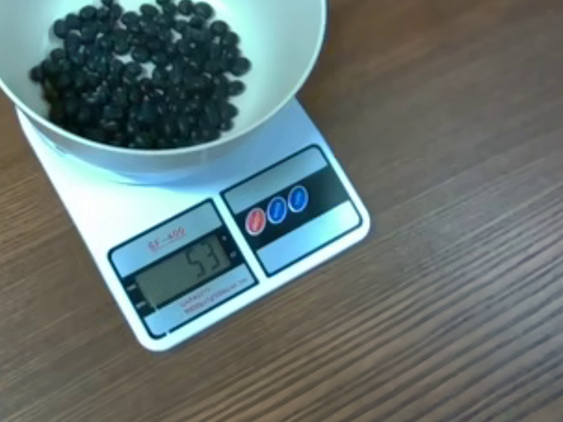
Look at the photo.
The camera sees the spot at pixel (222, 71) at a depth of 35 cm.
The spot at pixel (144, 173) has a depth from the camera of 29 cm.
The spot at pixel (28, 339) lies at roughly 31 cm from the camera.
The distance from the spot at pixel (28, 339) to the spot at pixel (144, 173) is 11 cm.
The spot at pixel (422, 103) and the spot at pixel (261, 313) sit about 18 cm from each other.
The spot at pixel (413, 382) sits 36 cm from the camera.
